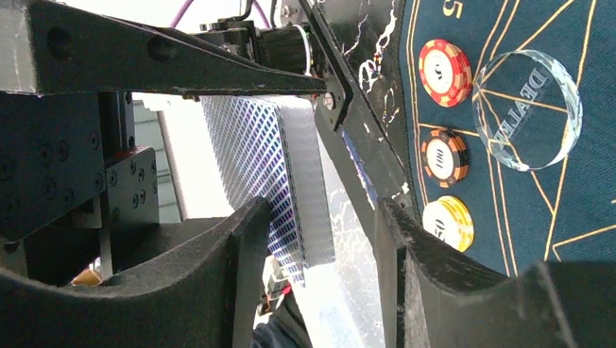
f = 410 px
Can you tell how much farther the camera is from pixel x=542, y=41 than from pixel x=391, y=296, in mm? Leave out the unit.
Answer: 88
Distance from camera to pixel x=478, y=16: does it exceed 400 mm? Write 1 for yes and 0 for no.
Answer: 0
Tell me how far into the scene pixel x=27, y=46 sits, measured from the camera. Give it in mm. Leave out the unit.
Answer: 95
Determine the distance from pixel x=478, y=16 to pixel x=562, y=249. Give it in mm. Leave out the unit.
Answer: 137
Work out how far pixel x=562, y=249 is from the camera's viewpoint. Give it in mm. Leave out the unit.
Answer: 207
